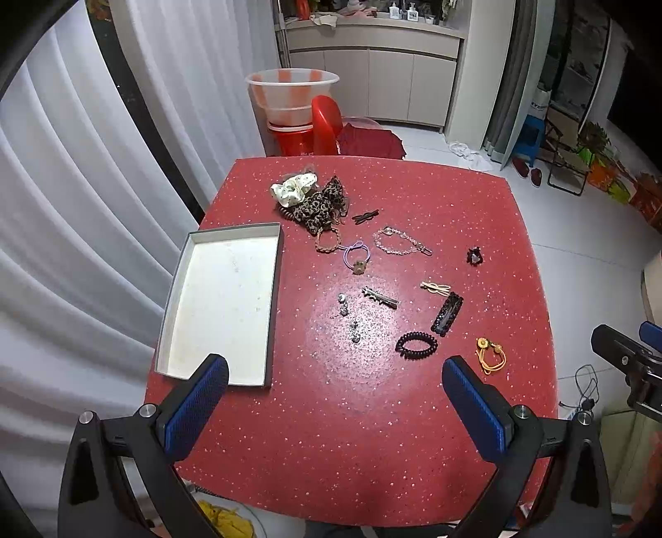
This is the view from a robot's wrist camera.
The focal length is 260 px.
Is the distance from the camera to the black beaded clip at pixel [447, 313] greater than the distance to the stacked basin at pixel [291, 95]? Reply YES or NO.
NO.
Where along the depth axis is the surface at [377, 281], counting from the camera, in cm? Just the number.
42.5
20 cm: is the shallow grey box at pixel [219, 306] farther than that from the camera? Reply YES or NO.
YES.
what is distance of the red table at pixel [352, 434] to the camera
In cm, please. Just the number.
31.6
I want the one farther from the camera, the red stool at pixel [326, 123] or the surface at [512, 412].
red stool at pixel [326, 123]
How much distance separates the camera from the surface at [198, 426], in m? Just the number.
0.075
